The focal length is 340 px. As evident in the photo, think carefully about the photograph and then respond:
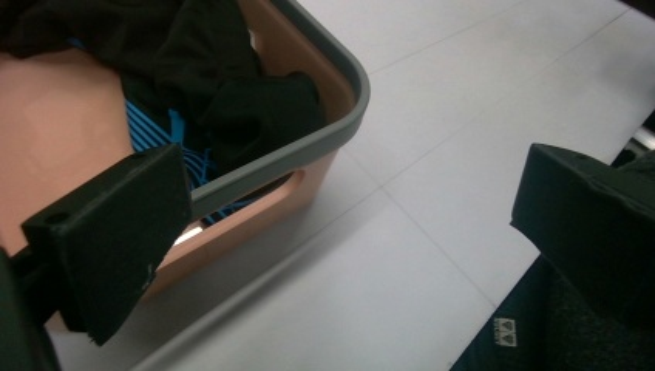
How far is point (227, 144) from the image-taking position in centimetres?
17.2

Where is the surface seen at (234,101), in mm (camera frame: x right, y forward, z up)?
(-46, 163, 41)

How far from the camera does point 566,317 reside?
20.8cm

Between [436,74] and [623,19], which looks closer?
[436,74]

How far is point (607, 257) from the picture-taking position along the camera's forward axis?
2.56 inches

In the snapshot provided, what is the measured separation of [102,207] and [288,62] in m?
0.170

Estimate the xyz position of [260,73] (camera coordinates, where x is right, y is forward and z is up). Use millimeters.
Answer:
(-47, 232, 78)

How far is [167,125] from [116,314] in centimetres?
16.8

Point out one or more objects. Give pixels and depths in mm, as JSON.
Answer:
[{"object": "basket", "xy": [340, 99], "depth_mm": 182}]

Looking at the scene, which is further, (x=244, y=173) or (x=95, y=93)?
(x=95, y=93)

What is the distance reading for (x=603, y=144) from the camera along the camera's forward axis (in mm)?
321

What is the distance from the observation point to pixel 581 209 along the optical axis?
0.070 m

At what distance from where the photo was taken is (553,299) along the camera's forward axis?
0.219 meters

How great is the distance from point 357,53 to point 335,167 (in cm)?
13.8

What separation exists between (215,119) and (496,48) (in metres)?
0.341

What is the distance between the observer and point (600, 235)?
66 millimetres

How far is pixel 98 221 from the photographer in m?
0.059

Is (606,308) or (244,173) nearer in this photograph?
(606,308)
